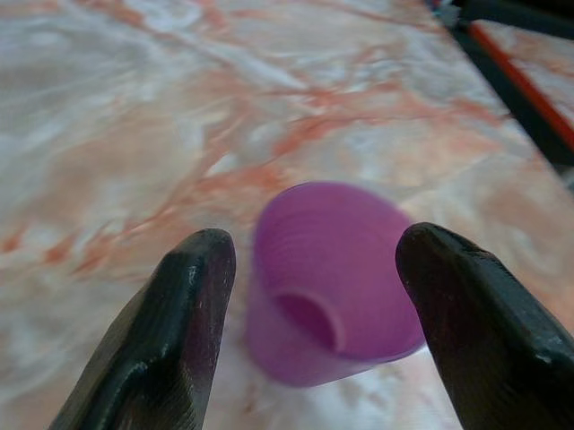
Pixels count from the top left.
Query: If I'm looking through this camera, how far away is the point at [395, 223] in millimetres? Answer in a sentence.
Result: It's about 150 millimeters away.
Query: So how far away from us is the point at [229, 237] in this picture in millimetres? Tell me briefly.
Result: Somewhere near 102 millimeters.
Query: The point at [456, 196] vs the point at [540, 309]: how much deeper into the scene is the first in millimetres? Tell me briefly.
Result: Around 247 millimeters, I think.
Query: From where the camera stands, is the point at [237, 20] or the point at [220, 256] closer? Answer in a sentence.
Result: The point at [220, 256] is closest.
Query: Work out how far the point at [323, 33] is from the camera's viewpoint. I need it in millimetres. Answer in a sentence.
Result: It's 455 millimeters away.
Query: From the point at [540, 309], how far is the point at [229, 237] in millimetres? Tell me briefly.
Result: Straight line: 73 millimeters.
